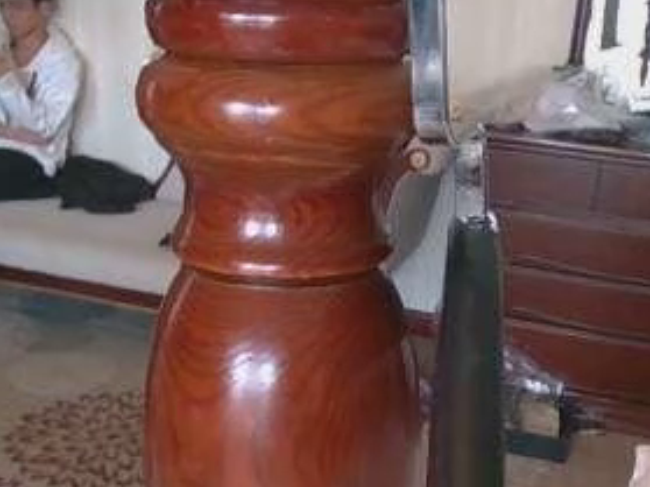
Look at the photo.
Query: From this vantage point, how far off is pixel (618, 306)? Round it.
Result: About 9 feet
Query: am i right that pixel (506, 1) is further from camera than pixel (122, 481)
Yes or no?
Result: Yes
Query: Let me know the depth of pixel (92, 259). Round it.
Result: About 10 feet
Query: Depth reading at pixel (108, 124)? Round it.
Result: About 12 feet
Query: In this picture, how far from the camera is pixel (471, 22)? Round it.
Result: About 10 feet
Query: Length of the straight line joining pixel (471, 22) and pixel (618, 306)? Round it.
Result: About 4 feet
